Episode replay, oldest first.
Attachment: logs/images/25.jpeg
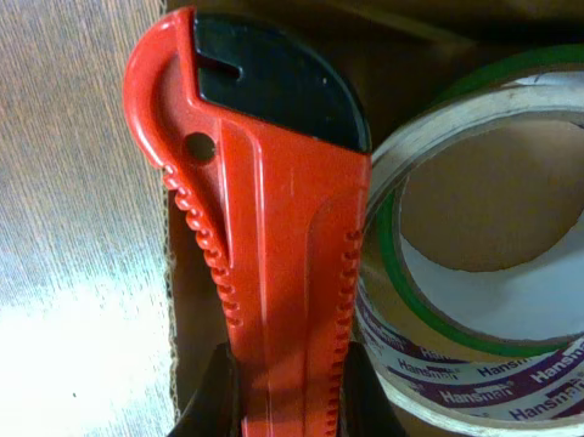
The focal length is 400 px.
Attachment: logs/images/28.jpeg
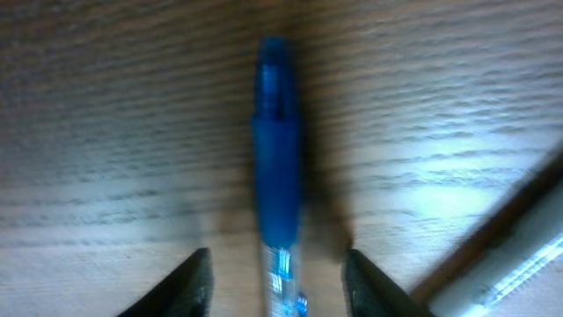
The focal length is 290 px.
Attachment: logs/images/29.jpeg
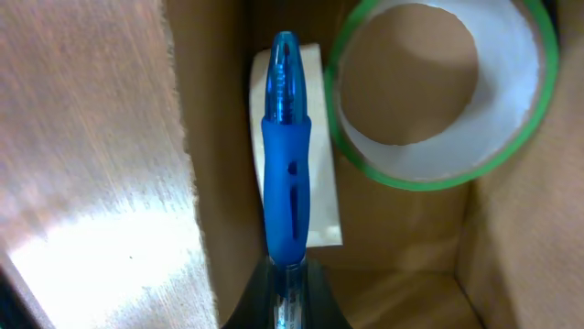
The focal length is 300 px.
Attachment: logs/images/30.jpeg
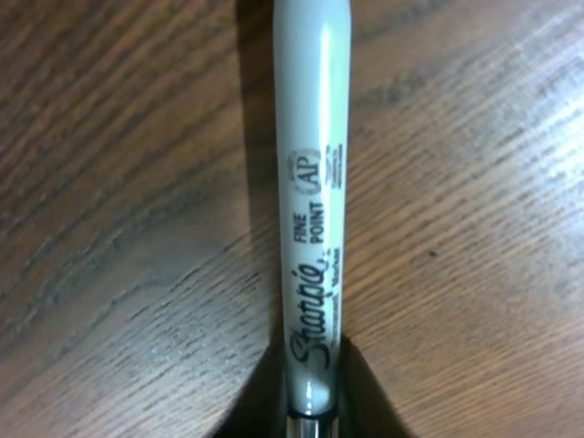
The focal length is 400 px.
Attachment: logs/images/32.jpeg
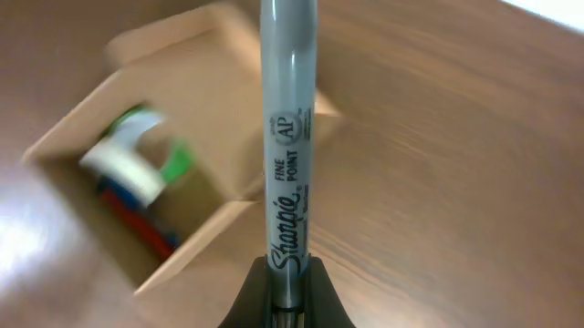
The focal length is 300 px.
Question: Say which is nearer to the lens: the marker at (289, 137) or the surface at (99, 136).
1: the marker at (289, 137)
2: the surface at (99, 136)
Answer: 1

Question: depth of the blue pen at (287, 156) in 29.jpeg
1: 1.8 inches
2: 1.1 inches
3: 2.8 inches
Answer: 3

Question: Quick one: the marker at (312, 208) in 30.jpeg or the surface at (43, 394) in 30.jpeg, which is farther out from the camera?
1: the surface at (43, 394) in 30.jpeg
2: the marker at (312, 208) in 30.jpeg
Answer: 1

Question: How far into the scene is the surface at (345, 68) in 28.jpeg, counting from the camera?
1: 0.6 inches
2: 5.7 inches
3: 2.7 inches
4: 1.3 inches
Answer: 3

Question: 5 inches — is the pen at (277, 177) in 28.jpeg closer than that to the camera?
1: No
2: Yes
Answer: 2

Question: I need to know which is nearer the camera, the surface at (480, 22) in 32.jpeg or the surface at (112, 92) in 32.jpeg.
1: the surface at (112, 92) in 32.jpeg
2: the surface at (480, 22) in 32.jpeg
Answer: 1

